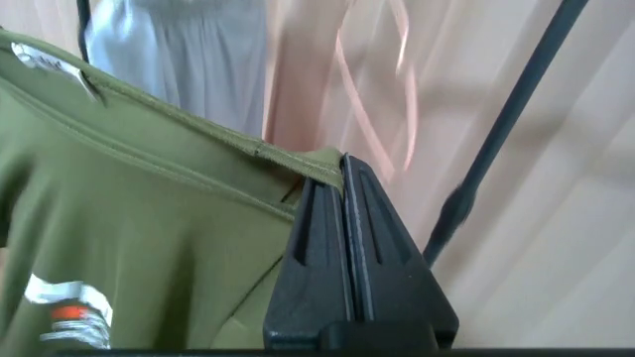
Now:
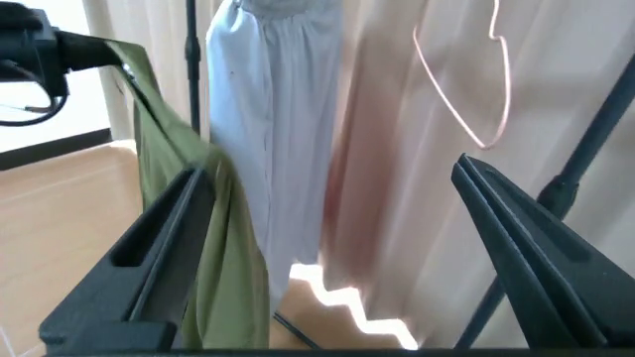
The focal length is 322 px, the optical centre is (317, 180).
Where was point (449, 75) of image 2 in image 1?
[367, 75]
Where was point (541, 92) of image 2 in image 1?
[448, 96]
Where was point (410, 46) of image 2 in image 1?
[331, 45]
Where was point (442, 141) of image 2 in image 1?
[363, 139]
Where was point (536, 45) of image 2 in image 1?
[443, 52]
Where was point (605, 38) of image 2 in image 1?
[498, 50]
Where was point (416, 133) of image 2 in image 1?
[338, 131]
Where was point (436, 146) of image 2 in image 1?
[357, 143]
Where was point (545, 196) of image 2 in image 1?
[451, 201]
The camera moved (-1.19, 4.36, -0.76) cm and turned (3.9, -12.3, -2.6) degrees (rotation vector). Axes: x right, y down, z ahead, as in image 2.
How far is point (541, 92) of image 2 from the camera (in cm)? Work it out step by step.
Same point in image 1: (448, 96)
Lens distortion: small
Without the rotation = (448, 96) rotated by (-3.9, 12.3, 2.6) degrees = (539, 119)
Parallax in y = 119 - 92 = 27 px
Pixels from centre = 119 - 180 = -61 px
Depth = (focal length * move down - pixels from centre * move ahead) / parallax = (322 * 4.36 - (-61) * (-0.76)) / 27 = (1403.92 - 46.36) / 27 = 1357.56 / 27 = 50.3 cm
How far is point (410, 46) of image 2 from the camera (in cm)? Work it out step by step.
Same point in image 1: (331, 45)
Lens distortion: small
Without the rotation = (331, 45) rotated by (-3.9, 12.3, 2.6) degrees = (406, 68)
Parallax in y = 68 - 46 = 22 px
Pixels from centre = 68 - 180 = -112 px
Depth = (focal length * move down - pixels from centre * move ahead) / parallax = (322 * 4.36 - (-112) * (-0.76)) / 22 = (1403.92 - 85.12) / 22 = 1318.8 / 22 = 59.9 cm
